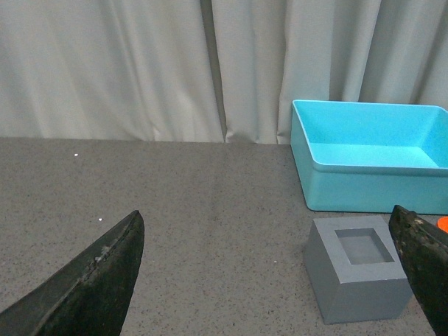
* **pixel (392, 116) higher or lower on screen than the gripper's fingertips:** Higher
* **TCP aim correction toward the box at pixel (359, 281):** Right: 11.4 cm, down: 18.0 cm
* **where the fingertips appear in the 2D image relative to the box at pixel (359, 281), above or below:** Above
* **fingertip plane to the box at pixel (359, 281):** 11.4 cm
